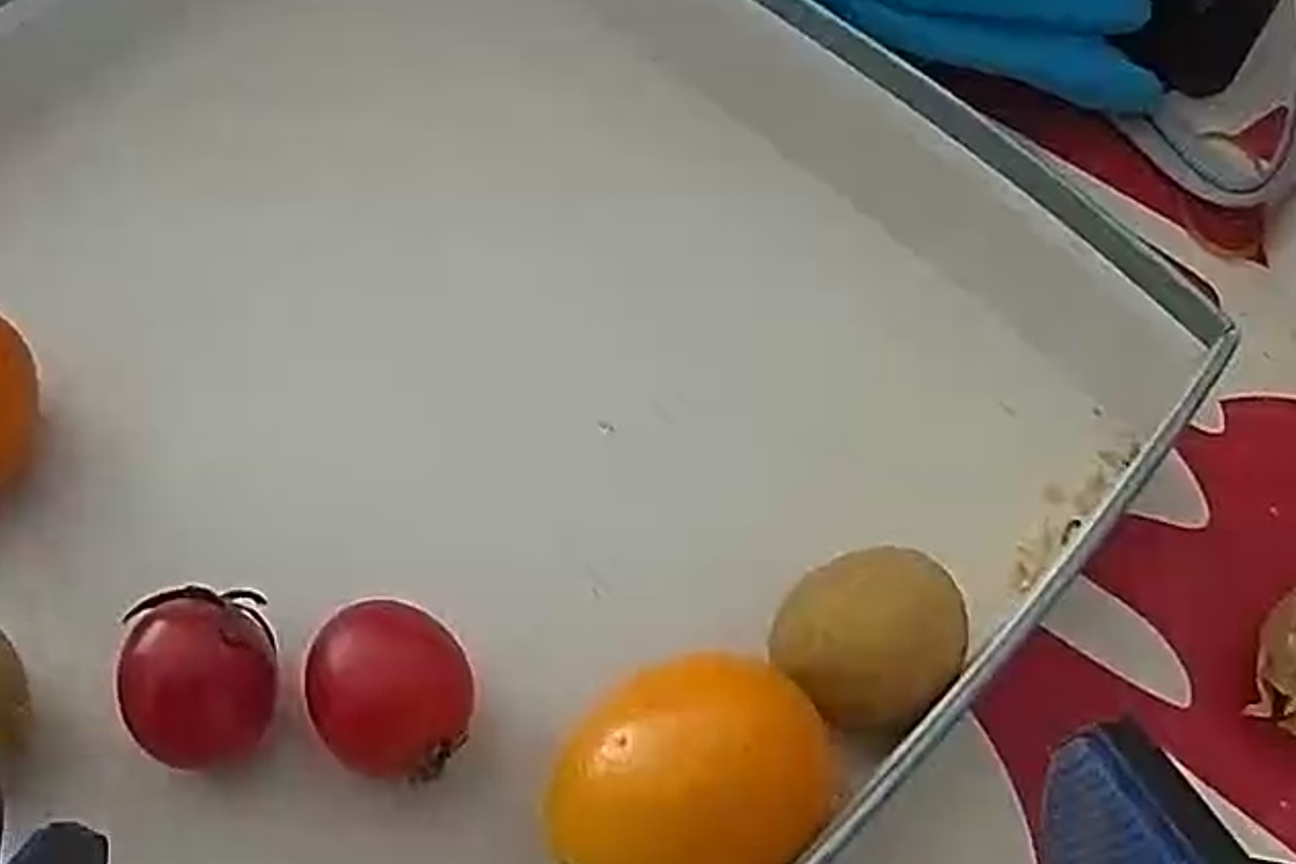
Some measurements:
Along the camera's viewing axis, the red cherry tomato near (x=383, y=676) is 16.4 cm out.
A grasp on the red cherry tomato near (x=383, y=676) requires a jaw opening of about 2.3 cm.
